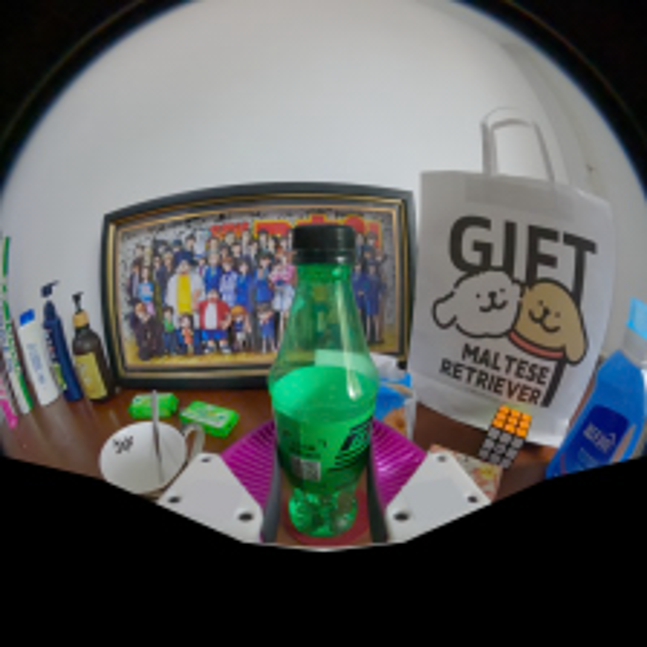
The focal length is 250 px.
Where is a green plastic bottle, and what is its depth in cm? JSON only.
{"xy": [324, 379], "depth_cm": 9.7}
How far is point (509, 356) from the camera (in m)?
0.257
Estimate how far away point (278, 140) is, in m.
0.401
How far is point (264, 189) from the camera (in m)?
0.371
